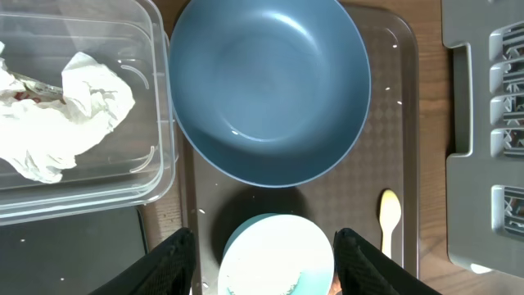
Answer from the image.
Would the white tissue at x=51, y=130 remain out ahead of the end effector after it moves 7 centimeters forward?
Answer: Yep
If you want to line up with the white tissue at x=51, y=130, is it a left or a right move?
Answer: Left, I think.
